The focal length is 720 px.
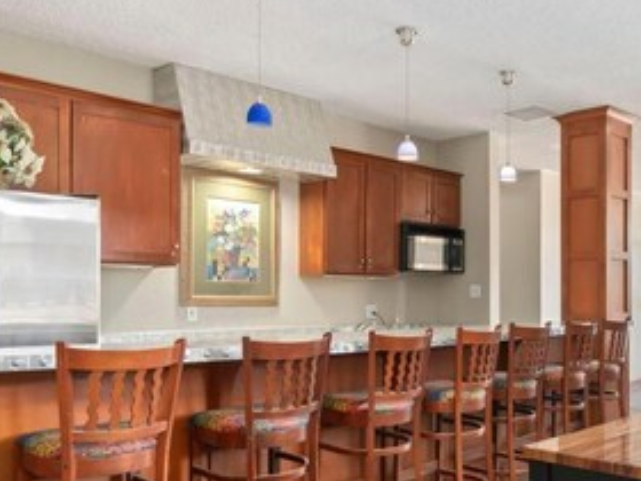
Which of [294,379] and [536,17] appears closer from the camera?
[294,379]

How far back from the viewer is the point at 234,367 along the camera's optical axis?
10.7 ft

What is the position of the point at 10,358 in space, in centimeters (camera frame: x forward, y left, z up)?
(262, 98, -40)

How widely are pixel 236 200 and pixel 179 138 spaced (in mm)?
750

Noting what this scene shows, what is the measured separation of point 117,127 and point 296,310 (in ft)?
6.33

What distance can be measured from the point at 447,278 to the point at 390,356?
141 inches

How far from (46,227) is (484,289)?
11.8 feet

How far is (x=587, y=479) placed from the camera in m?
1.51

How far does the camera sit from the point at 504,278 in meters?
8.29

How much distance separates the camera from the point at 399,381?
10.7 ft

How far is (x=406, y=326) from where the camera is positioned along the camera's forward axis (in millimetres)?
6476

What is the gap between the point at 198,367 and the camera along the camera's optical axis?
318cm

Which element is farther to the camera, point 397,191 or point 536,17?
point 397,191

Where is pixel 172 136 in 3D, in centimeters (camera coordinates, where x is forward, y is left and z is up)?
(515, 90, 65)

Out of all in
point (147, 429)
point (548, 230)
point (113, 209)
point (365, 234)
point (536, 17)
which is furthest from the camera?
point (548, 230)

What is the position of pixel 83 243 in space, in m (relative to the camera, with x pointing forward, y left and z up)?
(4.47, 1.27, -0.05)

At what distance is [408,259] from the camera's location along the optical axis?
6.24m

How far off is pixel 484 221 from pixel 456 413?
11.0ft

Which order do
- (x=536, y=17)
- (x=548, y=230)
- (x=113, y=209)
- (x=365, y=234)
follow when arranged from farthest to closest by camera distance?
1. (x=548, y=230)
2. (x=365, y=234)
3. (x=113, y=209)
4. (x=536, y=17)

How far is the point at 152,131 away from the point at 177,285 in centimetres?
106

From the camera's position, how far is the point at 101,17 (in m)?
4.42

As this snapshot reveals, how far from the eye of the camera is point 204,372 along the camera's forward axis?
320 centimetres
